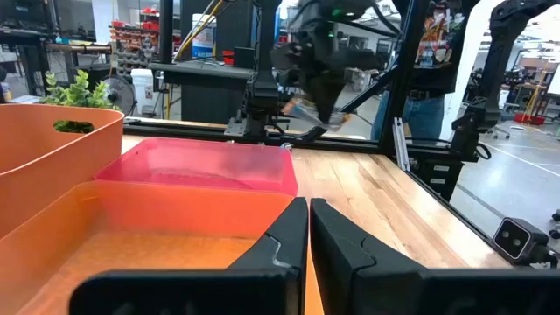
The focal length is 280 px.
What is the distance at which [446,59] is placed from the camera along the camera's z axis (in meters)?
0.738

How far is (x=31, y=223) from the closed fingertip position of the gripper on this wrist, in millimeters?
282

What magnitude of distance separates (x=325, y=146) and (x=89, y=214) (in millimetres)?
537

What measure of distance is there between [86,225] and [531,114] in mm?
5416

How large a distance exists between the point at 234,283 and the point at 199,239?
0.353m

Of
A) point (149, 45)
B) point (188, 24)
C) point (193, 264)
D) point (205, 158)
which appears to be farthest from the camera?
point (149, 45)

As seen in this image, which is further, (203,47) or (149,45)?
(149,45)

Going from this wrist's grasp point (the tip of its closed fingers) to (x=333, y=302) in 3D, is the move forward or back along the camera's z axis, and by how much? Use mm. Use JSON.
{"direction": "back", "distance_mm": 36}

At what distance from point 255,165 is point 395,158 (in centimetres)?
39.4

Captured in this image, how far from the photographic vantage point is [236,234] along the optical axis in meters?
0.368

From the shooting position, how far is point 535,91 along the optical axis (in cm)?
394.5

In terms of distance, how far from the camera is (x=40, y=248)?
270mm

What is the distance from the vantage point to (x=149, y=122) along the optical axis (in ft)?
2.479

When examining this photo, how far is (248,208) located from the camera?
353mm

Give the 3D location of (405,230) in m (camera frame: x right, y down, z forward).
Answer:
(0.189, 0.108, 0.434)

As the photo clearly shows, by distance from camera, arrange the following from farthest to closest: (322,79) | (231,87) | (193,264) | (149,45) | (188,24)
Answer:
(149,45) > (188,24) > (231,87) > (322,79) > (193,264)

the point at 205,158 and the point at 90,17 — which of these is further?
the point at 90,17

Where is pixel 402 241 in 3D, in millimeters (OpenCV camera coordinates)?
(174, 117, 410)

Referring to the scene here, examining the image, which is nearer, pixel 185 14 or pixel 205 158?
pixel 205 158

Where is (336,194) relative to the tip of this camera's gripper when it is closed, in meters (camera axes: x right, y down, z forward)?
(0.089, 0.044, 0.413)

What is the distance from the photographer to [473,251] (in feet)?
1.314

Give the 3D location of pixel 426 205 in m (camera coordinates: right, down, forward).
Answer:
(0.263, 0.082, 0.514)

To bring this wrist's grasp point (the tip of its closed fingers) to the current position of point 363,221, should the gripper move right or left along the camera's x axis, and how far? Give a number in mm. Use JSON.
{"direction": "right", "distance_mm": 117}

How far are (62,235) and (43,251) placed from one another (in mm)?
26

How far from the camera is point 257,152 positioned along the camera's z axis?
0.513 metres

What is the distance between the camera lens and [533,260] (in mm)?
375

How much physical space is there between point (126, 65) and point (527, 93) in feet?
18.066
